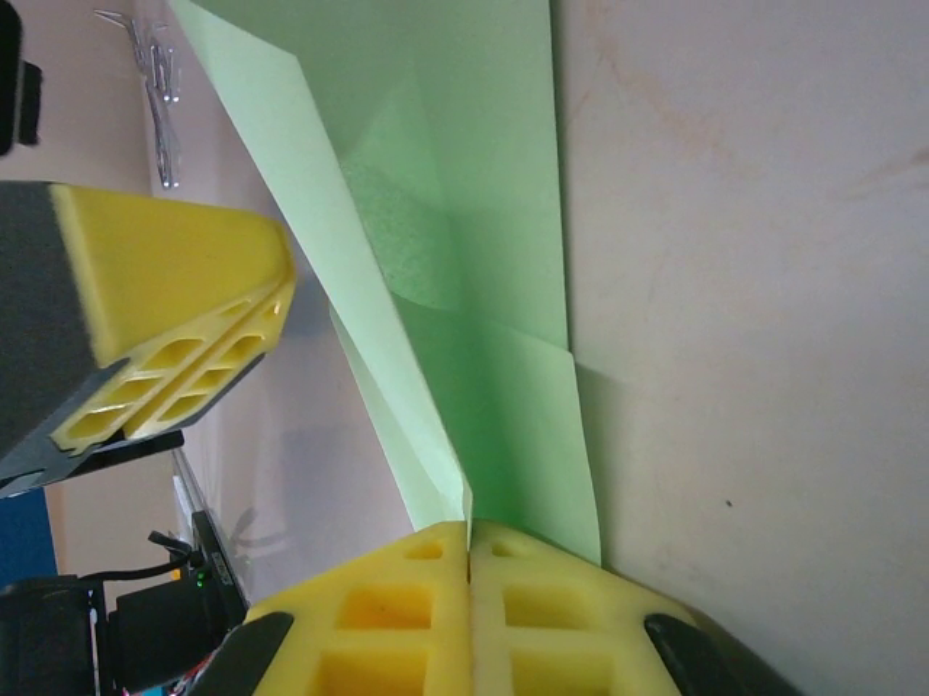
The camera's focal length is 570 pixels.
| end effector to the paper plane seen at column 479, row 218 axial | 20 mm |
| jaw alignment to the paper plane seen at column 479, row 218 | right by 1 mm / up by 50 mm |
